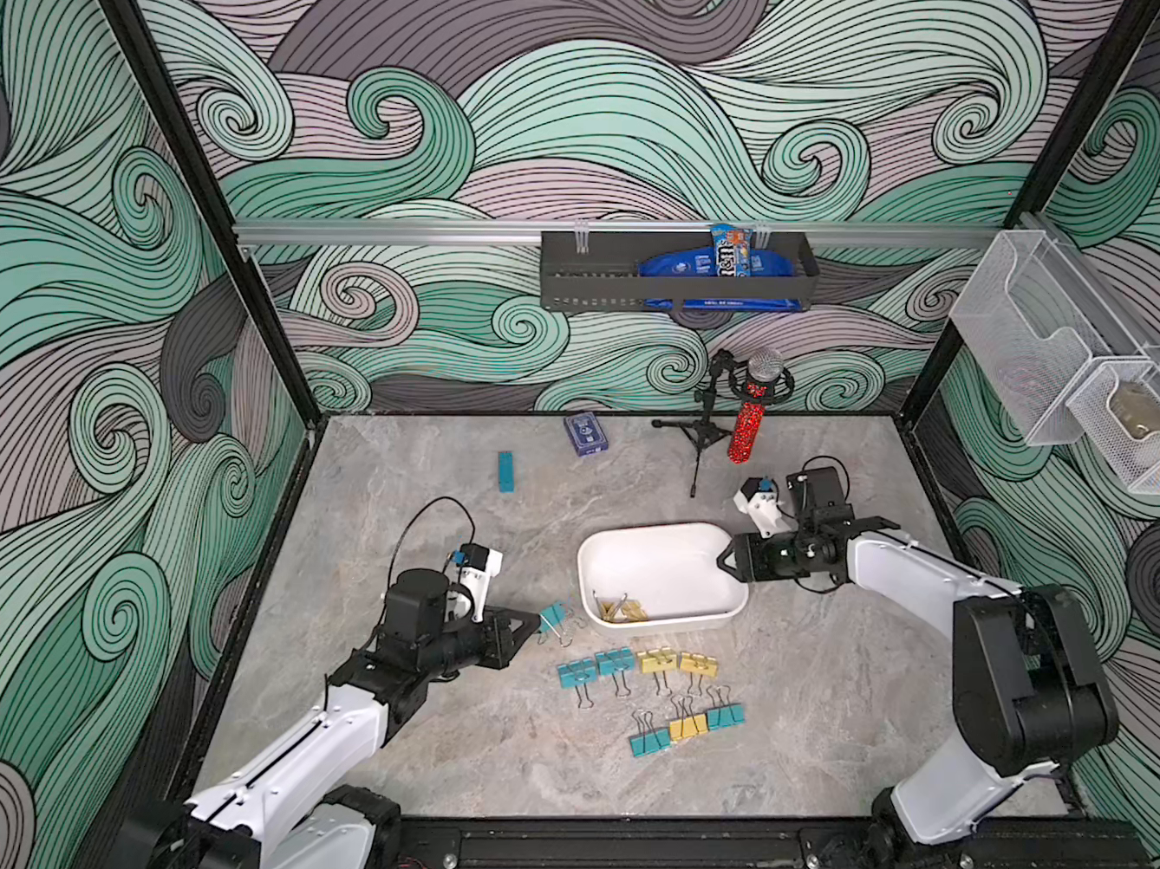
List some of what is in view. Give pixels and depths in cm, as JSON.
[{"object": "black microphone tripod stand", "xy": [721, 376], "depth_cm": 102.5}, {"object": "red glitter microphone", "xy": [767, 364], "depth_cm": 92.2}, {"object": "blue package in shelf", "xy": [700, 261], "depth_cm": 93.8}, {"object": "blue card box", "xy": [588, 436], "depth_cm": 118.0}]
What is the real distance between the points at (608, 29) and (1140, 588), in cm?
94.6
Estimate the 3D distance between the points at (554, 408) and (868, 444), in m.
0.607
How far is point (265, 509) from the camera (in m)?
1.113
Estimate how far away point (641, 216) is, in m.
0.973
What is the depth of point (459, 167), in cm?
91.9
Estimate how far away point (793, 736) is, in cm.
84.6
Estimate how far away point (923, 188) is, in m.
0.937
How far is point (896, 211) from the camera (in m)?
0.968
